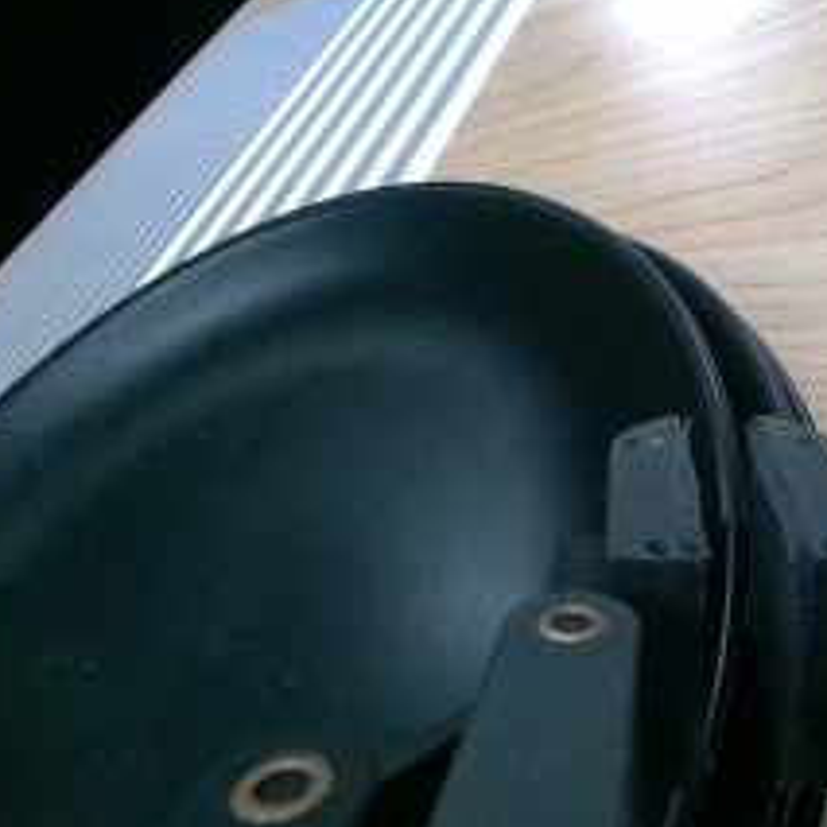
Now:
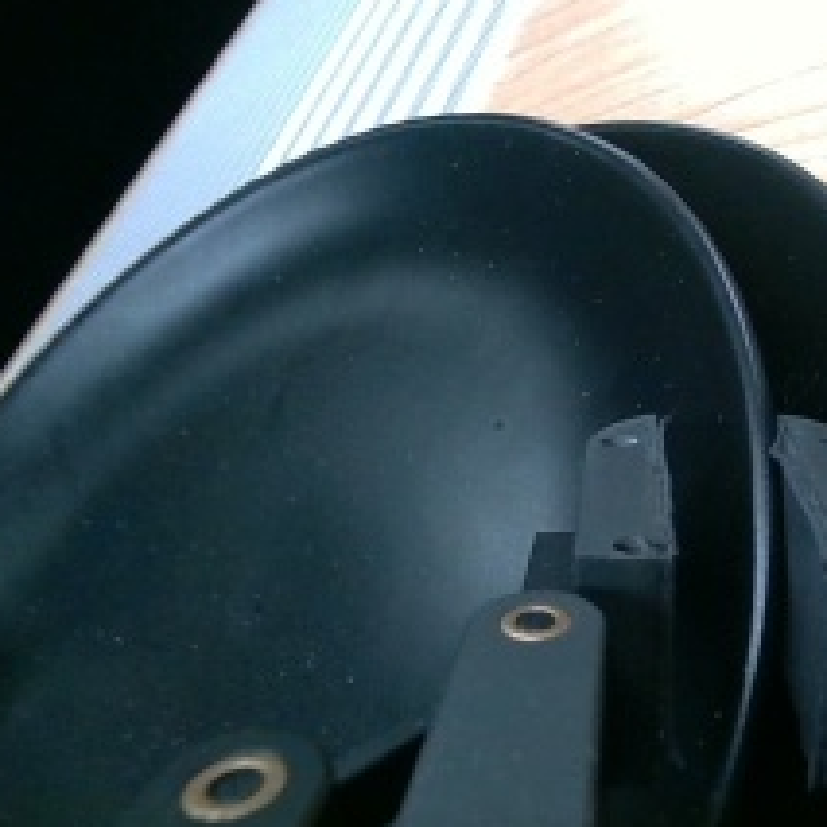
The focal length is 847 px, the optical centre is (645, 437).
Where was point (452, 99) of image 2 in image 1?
[398, 163]
